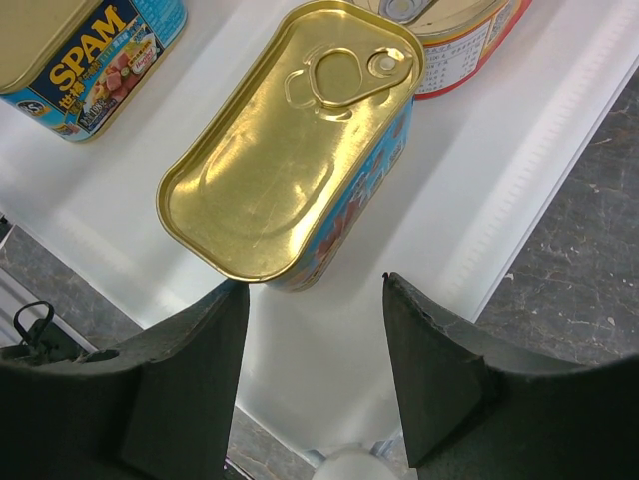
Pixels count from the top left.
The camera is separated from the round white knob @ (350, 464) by 14.2 cm.
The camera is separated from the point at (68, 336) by 50.5 cm.
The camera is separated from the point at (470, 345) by 8.1 cm.
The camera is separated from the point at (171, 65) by 20.0 cm.
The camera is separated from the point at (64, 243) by 18.1 cm.
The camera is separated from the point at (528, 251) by 44.4 cm.
